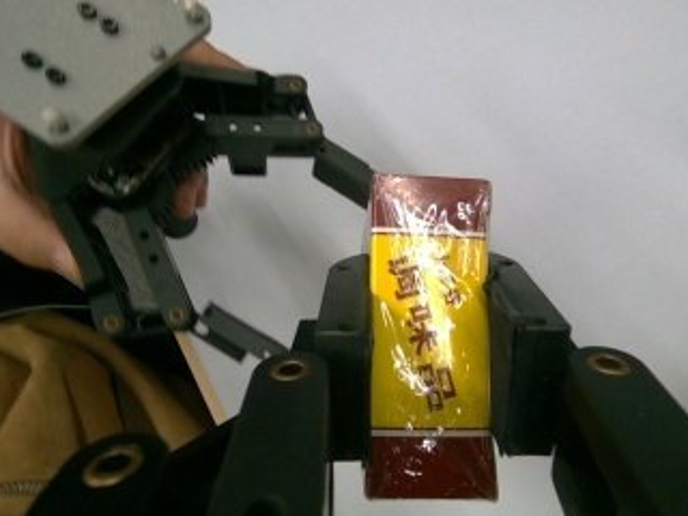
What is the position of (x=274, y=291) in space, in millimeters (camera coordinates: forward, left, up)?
(318, 46, -22)

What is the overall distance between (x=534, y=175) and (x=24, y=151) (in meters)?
0.267

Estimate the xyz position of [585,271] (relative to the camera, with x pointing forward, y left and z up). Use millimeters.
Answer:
(258, -139, -8)

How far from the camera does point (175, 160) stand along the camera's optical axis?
19.6 cm

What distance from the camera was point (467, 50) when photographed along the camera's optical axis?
1.111ft

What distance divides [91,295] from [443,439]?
0.466 ft

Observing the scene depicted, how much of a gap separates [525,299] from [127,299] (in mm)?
148

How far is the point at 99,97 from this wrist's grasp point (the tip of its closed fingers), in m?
0.112

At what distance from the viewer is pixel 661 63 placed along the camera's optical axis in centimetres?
28.8

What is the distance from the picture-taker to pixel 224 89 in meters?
0.197

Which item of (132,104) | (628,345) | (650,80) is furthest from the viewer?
(650,80)

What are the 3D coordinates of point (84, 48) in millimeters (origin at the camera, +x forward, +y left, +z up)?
(146, 77, 63)

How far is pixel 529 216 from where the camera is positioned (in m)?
0.280

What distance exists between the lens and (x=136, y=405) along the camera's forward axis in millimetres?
343

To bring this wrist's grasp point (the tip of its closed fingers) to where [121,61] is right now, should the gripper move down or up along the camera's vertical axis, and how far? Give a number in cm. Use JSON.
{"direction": "up", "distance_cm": 6.7}

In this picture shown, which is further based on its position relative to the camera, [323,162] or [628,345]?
[628,345]

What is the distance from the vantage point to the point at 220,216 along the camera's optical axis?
35.4cm

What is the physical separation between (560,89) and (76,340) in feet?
1.279

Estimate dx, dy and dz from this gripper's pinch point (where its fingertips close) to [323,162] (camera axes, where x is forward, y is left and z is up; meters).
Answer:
(0.092, 0.026, 0.048)

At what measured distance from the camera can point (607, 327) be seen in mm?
245

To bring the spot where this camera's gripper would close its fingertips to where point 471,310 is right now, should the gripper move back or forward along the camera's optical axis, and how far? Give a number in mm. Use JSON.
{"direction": "back", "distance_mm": 19}

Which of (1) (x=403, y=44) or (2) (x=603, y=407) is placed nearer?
(2) (x=603, y=407)

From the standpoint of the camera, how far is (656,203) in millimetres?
259

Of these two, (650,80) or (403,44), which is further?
(403,44)

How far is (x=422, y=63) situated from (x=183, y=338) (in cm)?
26.4

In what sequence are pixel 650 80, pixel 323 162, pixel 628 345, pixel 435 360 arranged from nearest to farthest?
pixel 435 360
pixel 323 162
pixel 628 345
pixel 650 80
